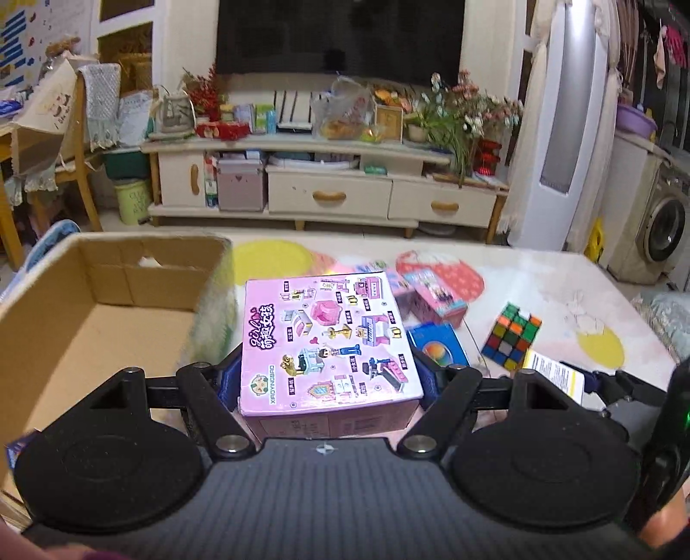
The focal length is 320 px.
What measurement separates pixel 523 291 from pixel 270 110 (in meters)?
1.323

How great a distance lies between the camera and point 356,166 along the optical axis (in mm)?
1336

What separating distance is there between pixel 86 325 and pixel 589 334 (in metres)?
0.681

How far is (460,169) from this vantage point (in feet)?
4.173

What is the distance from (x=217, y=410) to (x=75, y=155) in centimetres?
168.3

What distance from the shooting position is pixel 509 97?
124.3 cm

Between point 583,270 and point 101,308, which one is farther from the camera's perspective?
point 583,270

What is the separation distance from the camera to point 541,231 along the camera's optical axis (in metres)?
1.234

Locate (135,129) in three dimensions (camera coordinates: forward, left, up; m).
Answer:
(1.320, 0.996, 0.742)

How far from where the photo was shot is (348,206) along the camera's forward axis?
1.349 meters

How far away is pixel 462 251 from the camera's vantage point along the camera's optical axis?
1.723 feet

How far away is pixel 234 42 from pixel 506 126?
52.42 inches

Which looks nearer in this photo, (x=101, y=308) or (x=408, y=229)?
(x=101, y=308)

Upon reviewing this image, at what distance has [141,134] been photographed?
133.0 centimetres

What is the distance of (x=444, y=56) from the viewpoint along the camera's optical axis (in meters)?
1.175

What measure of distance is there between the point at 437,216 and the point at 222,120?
3.501ft

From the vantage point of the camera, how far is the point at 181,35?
45.45 inches

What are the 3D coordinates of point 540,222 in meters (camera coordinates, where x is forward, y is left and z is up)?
(1.216, -0.938, 0.235)

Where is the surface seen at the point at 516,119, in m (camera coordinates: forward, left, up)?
(1.166, -0.845, 0.705)

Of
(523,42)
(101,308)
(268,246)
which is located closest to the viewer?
(101,308)

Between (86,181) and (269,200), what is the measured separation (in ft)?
3.027

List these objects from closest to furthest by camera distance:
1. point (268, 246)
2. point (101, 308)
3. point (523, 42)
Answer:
point (101, 308) < point (268, 246) < point (523, 42)

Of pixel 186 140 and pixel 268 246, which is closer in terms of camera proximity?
pixel 268 246
